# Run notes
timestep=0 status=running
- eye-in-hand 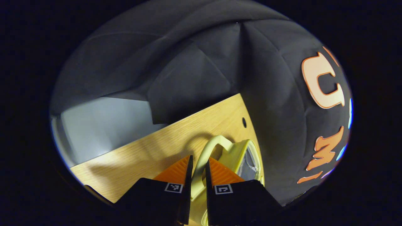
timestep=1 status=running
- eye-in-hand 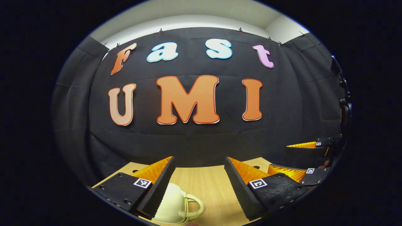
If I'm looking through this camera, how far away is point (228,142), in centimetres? It's about 63.4 cm away.
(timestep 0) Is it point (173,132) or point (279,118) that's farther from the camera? It would be point (279,118).
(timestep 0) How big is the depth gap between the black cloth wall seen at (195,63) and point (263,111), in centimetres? Depth difference is 7.6 cm.
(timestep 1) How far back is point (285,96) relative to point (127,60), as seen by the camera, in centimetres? Just about 11.7 cm.
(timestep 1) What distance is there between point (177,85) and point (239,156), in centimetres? Somewhere around 68.1 cm.
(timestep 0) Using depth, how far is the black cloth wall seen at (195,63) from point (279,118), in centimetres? It's about 64.0 cm.
